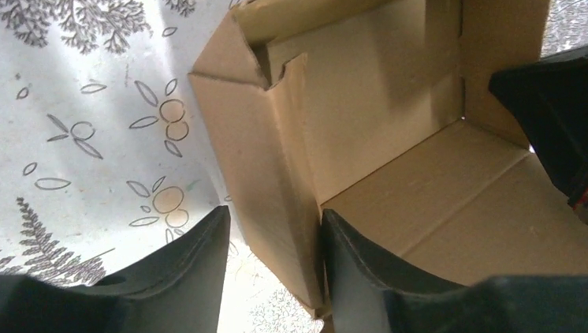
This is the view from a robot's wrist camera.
**Question:** Which one is closer to the lens, the surface at (420, 235) or the surface at (76, 136), in this image?
[A] the surface at (76, 136)
[B] the surface at (420, 235)
**Answer:** [A] the surface at (76, 136)

**Question:** Which one is closer to the lens, the surface at (242, 103) or the surface at (407, 171), in this image?
[A] the surface at (407, 171)
[B] the surface at (242, 103)
**Answer:** [B] the surface at (242, 103)

**Question:** Which one is closer to the lens, the surface at (495, 263) or the surface at (311, 209), in this image?
[A] the surface at (311, 209)
[B] the surface at (495, 263)
**Answer:** [A] the surface at (311, 209)

**Question:** Checking: how far is the surface at (394, 150) from my camera right now?
[A] 213 mm
[B] 131 mm
**Answer:** [A] 213 mm

